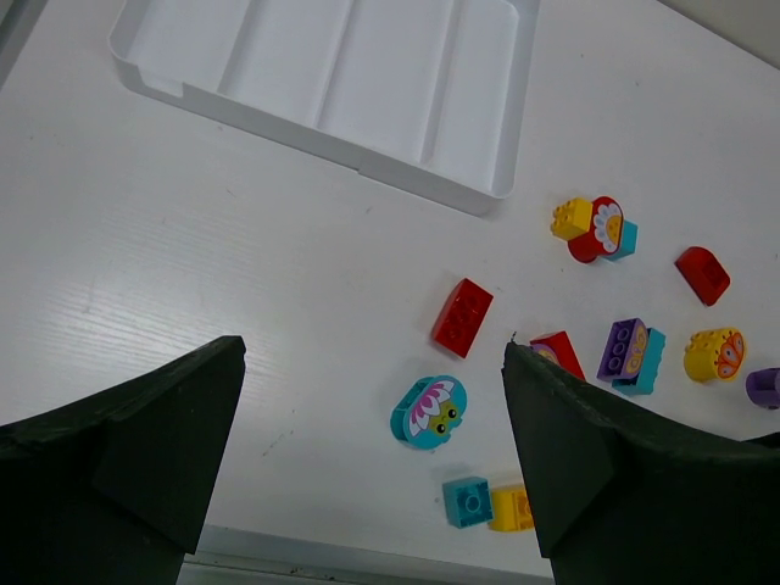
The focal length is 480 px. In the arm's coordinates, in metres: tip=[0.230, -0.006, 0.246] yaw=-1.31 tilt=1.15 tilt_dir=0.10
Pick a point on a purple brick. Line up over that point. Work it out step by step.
Purple brick: pixel (627, 344)
Spot straight below the gripper: (279, 388)
Gap right in the picture ≈ 0.324 m
Gap up in the picture ≈ 0.048 m
Picture right, in the arm's axes = (cos(yaw), sin(yaw)) = (cos(-1.31), sin(-1.31)) = (0.258, -0.966)
Picture up, in the arm's axes = (-sin(yaw), cos(yaw)) = (0.966, 0.258)
Move = gap right × picture right + gap up × picture up = 0.324 × (0.258, -0.966) + 0.048 × (0.966, 0.258) = (0.130, -0.301) m
Target = tip + move = (0.230, -0.006) + (0.130, -0.301) = (0.360, -0.307) m
Distance to move = √(0.130² + (-0.301)²) = 0.328 m
Lined up already (within 0.02 m)? 0.328 ≥ 0.02, so no
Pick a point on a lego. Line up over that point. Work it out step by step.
Lego: pixel (464, 311)
Spot straight below the gripper: (279, 388)
Gap right in the picture ≈ 0.147 m
Gap up in the picture ≈ 0.066 m
Picture right, in the arm's axes = (cos(yaw), sin(yaw)) = (cos(-1.31), sin(-1.31)) = (0.258, -0.966)
Picture up, in the arm's axes = (-sin(yaw), cos(yaw)) = (0.966, 0.258)
Move = gap right × picture right + gap up × picture up = 0.147 × (0.258, -0.966) + 0.066 × (0.966, 0.258) = (0.102, -0.125) m
Target = tip + move = (0.230, -0.006) + (0.102, -0.125) = (0.332, -0.131) m
Distance to move = √(0.102² + (-0.125)²) = 0.161 m
Lined up already (within 0.02 m)? 0.161 ≥ 0.02, so no
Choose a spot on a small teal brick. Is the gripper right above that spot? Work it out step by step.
Small teal brick: pixel (642, 384)
Spot straight below the gripper: (279, 388)
Gap right in the picture ≈ 0.328 m
Gap up in the picture ≈ 0.009 m
Picture right, in the arm's axes = (cos(yaw), sin(yaw)) = (cos(-1.31), sin(-1.31)) = (0.258, -0.966)
Picture up, in the arm's axes = (-sin(yaw), cos(yaw)) = (0.966, 0.258)
Move = gap right × picture right + gap up × picture up = 0.328 × (0.258, -0.966) + 0.009 × (0.966, 0.258) = (0.093, -0.315) m
Target = tip + move = (0.230, -0.006) + (0.093, -0.315) = (0.323, -0.321) m
Distance to move = √(0.093² + (-0.315)²) = 0.328 m
Lined up (within 0.02 m)? 0.328 ≥ 0.02, so no
